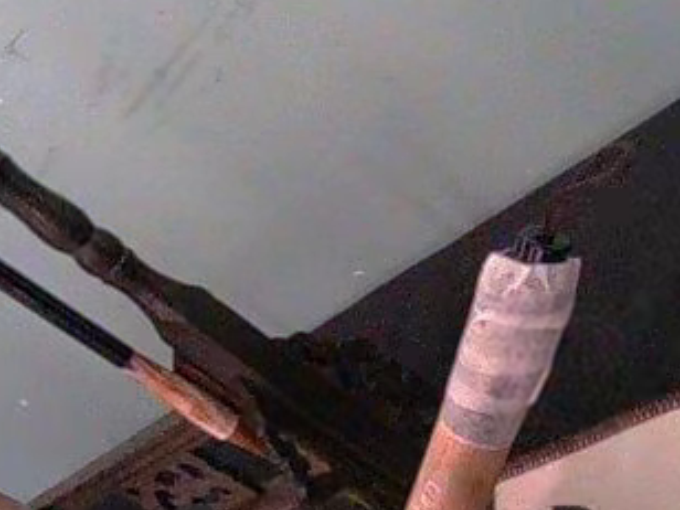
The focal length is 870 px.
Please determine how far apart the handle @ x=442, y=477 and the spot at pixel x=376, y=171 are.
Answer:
Somewhere around 28.7 cm.
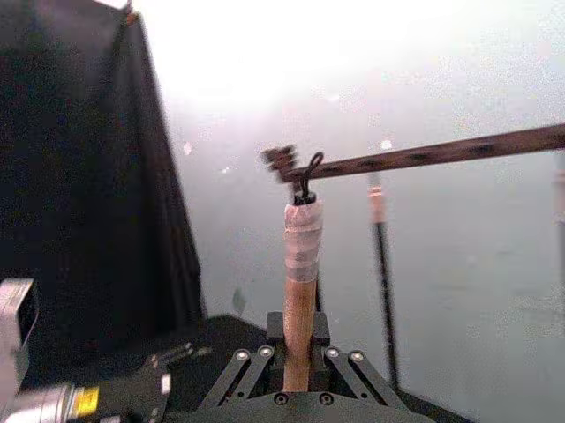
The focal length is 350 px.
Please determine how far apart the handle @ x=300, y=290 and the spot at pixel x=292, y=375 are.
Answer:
Somewhere around 4.1 cm.
